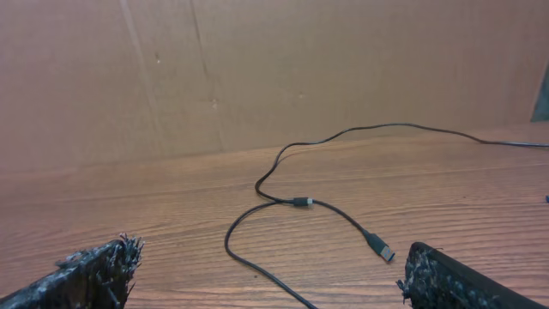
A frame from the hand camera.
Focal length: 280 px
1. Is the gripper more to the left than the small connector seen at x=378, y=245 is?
yes
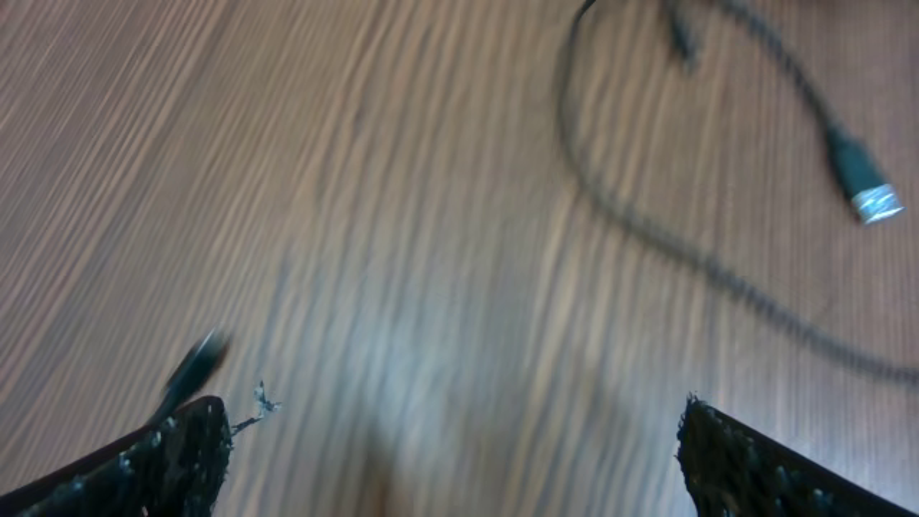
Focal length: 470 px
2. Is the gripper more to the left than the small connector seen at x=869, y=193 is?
yes
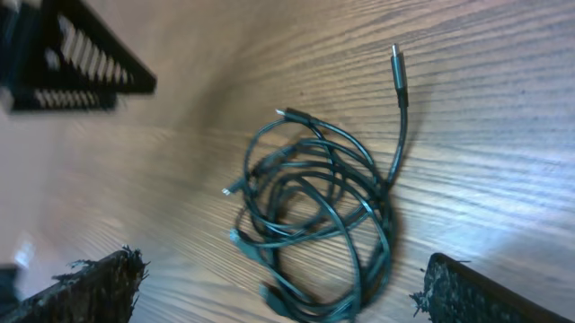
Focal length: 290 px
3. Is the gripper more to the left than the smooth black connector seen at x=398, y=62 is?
yes
